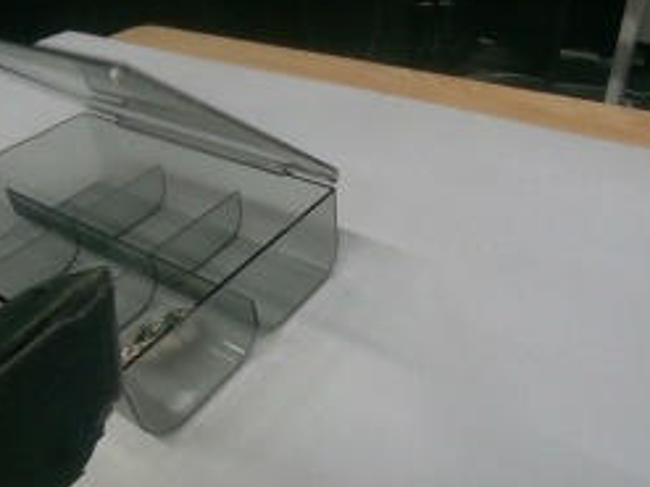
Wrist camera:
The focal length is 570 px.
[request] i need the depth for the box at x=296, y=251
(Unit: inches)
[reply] The depth is 9.5 inches.
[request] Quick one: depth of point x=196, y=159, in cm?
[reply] I'd say 30.0 centimetres.
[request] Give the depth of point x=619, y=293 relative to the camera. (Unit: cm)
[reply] Somewhere near 24.9 centimetres.
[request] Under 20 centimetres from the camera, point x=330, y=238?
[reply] No
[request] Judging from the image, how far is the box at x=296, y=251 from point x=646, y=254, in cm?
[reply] The distance is about 16.7 centimetres.
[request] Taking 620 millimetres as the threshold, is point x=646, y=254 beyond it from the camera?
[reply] No
